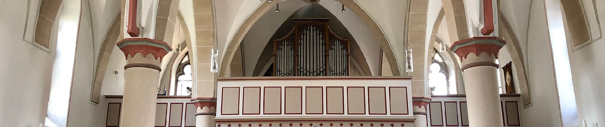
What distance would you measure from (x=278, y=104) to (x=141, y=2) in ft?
13.4

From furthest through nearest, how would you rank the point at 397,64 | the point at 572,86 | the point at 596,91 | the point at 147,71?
the point at 397,64, the point at 572,86, the point at 596,91, the point at 147,71

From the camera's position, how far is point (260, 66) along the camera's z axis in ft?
63.6

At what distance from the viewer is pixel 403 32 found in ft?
41.3

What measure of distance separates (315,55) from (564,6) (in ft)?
28.2

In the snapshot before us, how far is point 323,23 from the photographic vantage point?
16828mm

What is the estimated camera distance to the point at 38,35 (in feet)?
28.4

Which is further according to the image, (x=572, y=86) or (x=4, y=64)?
(x=572, y=86)

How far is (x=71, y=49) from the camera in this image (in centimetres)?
1075

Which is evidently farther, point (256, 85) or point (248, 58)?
point (248, 58)

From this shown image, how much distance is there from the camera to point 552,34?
1050 centimetres

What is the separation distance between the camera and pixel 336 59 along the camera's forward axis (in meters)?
16.3

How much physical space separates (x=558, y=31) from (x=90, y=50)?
10619mm

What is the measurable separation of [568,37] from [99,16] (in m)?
10.2

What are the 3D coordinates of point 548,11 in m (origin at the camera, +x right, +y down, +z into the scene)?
(5.04, -1.07, 10.44)

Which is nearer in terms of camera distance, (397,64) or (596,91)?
(596,91)

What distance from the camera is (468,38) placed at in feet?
22.6

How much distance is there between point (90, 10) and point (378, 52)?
936cm

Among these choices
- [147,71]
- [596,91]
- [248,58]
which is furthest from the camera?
[248,58]

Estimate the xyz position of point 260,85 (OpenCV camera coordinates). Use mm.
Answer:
(-847, 458, 10391)

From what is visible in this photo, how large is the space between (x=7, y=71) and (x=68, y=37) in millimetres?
2978

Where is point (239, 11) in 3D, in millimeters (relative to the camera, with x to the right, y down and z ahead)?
(-1563, -1300, 12727)

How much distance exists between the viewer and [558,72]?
10641 millimetres
